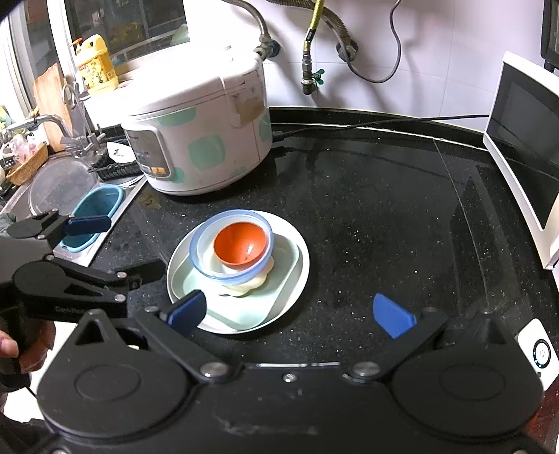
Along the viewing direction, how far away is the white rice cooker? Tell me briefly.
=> Relative to the camera, the white rice cooker sits at a depth of 0.351 m.
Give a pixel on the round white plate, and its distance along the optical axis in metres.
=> (300, 276), 0.311 m
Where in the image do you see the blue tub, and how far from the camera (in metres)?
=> (99, 202), 0.549 m
